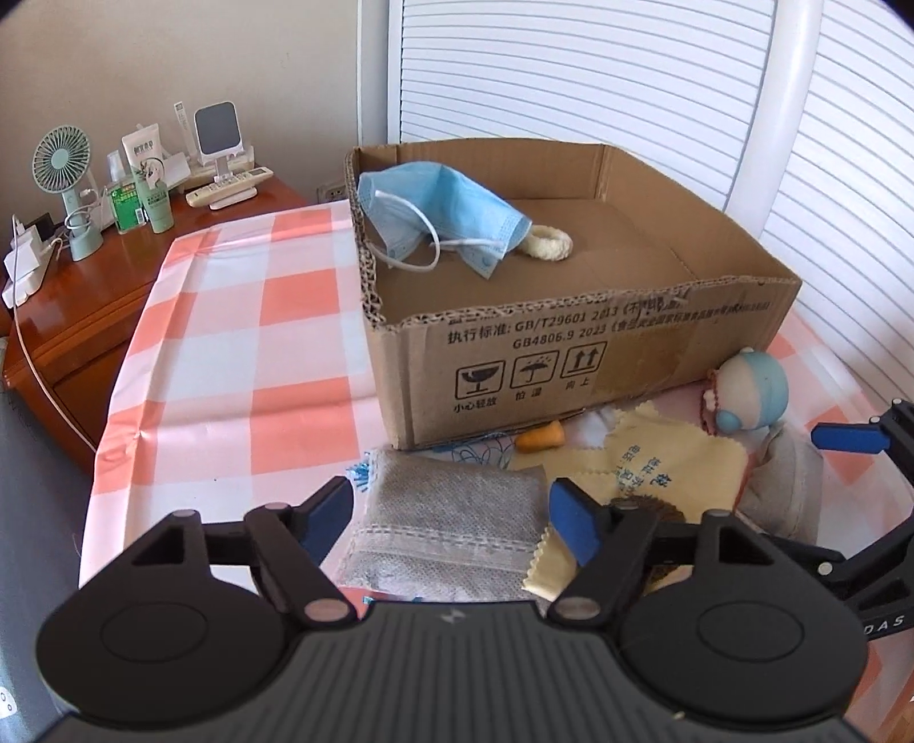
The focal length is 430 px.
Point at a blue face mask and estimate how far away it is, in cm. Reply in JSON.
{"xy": [447, 211], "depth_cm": 27.8}
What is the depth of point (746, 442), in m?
0.207
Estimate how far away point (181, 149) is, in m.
0.590
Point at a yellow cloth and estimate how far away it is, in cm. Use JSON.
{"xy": [667, 473], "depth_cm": 17.2}
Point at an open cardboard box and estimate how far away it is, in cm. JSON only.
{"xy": [514, 365], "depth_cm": 17.0}
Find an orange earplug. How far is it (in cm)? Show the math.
Position in the image: (540, 440)
Opposite edges: (514, 448), (564, 431)
Apparent size = sqrt((564 - 514)**2 + (448 - 431)**2) = 53 px
True size ~ 2.6 cm
Depth = focal length * true size / apparent size = 430 * 2.6 / 53 = 21.1 cm
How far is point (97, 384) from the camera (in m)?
0.394
